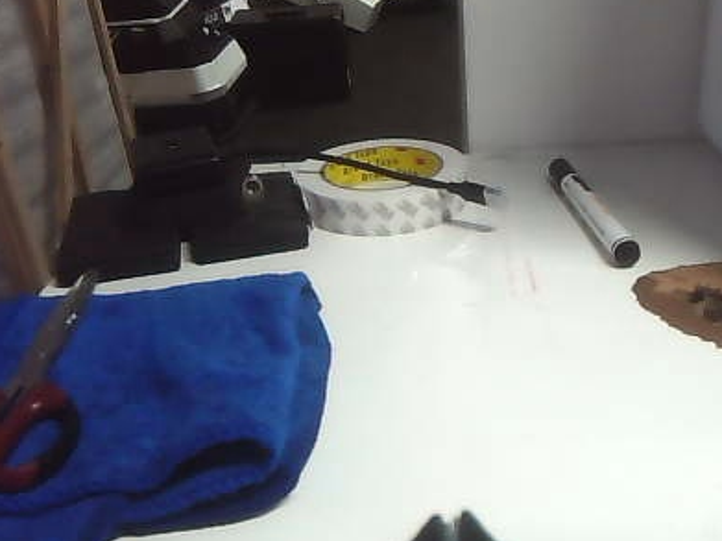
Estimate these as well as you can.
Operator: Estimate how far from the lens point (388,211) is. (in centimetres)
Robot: 54.5 centimetres.
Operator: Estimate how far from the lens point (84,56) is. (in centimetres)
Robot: 249.0 centimetres.
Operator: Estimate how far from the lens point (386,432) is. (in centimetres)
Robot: 36.7 centimetres.
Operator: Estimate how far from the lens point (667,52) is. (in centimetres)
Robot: 62.6 centimetres.
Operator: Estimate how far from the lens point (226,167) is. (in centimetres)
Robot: 56.3 centimetres.
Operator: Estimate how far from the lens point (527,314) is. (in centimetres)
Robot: 44.1 centimetres.
